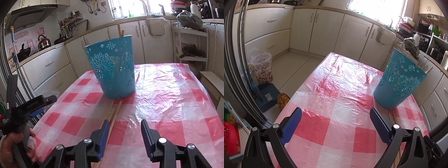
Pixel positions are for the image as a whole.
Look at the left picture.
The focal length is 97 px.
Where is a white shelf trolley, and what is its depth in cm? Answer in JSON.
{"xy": [195, 59], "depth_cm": 72.7}
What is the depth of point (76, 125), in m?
0.214
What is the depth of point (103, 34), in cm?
98.9
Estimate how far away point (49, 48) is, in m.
0.855
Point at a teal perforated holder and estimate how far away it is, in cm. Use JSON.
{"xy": [112, 68], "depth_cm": 21.0}
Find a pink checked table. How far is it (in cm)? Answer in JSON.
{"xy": [172, 103], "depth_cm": 21.0}
